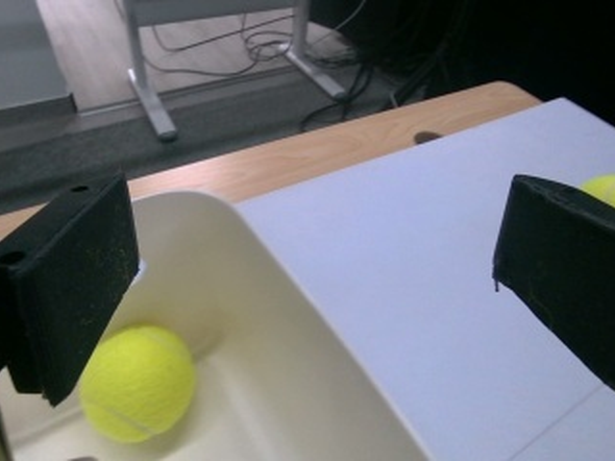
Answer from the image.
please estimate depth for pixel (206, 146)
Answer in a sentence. Pixel (206, 146) appears at a camera distance of 155 centimetres.
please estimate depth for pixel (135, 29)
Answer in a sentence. Pixel (135, 29) appears at a camera distance of 154 centimetres.
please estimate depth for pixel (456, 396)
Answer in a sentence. Pixel (456, 396) appears at a camera distance of 31 centimetres.
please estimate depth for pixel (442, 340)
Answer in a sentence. Pixel (442, 340) appears at a camera distance of 34 centimetres.
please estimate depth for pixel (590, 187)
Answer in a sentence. Pixel (590, 187) appears at a camera distance of 42 centimetres.
